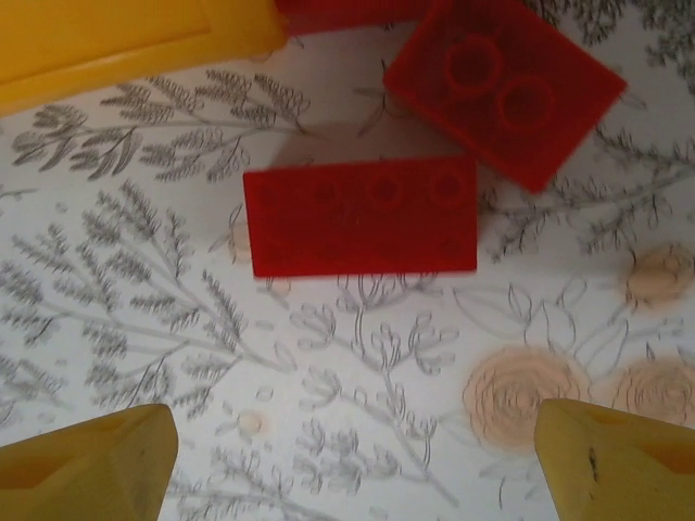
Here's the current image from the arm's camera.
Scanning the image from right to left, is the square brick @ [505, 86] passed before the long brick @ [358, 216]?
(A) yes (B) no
(A) yes
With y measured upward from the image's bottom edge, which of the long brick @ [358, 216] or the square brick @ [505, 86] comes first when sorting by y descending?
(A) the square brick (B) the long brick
(A) the square brick
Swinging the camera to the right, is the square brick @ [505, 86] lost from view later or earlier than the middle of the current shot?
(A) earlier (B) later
(B) later
